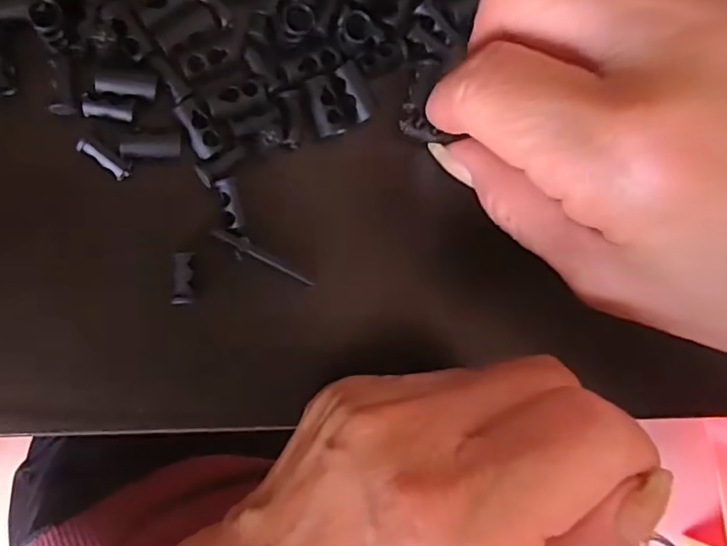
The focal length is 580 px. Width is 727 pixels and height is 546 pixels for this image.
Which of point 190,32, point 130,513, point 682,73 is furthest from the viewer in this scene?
point 130,513

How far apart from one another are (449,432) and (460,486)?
0.60 inches

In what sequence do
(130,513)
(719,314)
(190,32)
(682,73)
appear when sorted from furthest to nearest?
1. (130,513)
2. (190,32)
3. (719,314)
4. (682,73)

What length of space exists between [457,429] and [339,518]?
0.03 meters

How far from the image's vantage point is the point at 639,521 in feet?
0.48

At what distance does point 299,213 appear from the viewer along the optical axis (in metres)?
0.18

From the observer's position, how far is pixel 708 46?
125 mm

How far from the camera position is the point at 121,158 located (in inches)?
6.39

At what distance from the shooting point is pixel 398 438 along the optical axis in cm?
13.6

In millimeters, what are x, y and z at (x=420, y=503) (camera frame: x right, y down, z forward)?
(10, 47, 123)

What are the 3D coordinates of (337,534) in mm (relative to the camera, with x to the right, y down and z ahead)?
(-7, 59, 133)

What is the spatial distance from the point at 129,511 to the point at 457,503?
238 millimetres

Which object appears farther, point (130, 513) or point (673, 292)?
point (130, 513)

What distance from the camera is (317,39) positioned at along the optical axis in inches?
7.04

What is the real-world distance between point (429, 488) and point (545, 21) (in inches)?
4.27

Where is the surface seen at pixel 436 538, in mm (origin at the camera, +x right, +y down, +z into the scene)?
(13, 53, 122)

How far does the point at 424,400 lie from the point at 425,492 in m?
0.03

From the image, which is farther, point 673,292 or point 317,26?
point 317,26

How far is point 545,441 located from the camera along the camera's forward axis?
0.431 feet

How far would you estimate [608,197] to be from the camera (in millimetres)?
128

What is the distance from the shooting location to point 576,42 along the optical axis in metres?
0.14

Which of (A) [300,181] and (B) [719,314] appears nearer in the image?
(B) [719,314]

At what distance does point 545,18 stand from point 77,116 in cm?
12.7
